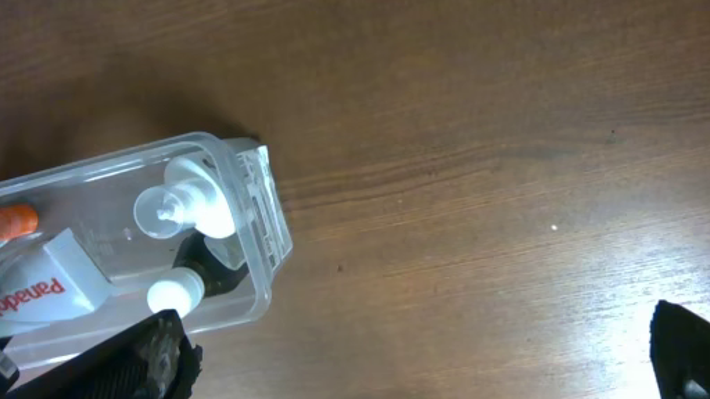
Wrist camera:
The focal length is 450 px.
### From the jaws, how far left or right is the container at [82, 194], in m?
left 0.293 meters

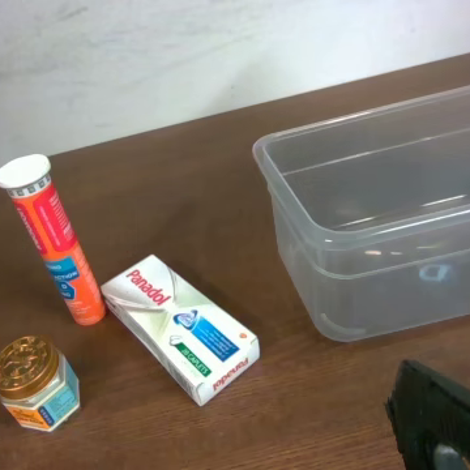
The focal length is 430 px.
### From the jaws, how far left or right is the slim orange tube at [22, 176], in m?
left 0.101 meters

